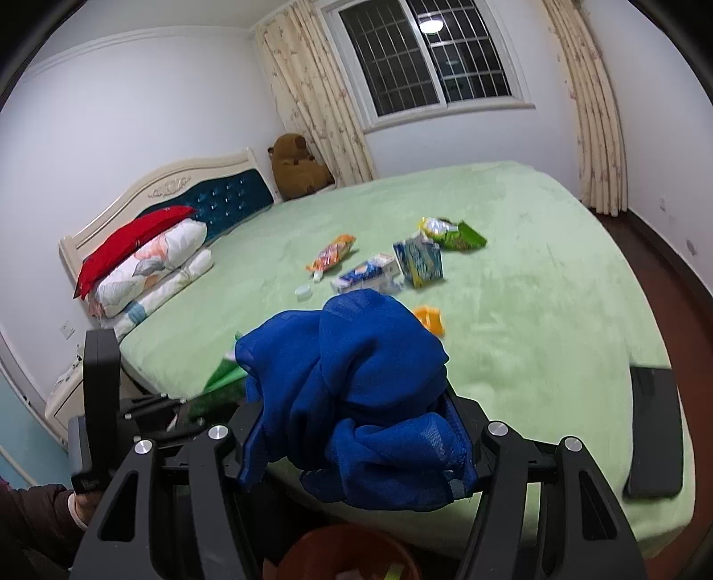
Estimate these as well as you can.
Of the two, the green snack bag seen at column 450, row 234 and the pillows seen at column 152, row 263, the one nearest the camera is the green snack bag.
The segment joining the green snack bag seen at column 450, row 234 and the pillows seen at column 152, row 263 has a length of one hundred twelve centimetres.
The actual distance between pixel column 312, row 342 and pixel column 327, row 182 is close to two hundred sixty-one centimetres.
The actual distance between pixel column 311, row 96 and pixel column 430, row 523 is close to two hundred eighty-three centimetres.
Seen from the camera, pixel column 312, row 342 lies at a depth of ten centimetres.
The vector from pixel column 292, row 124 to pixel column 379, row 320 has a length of two hundred eighty-nine centimetres.
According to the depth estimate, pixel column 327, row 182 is two hundred thirty-nine centimetres from the camera.
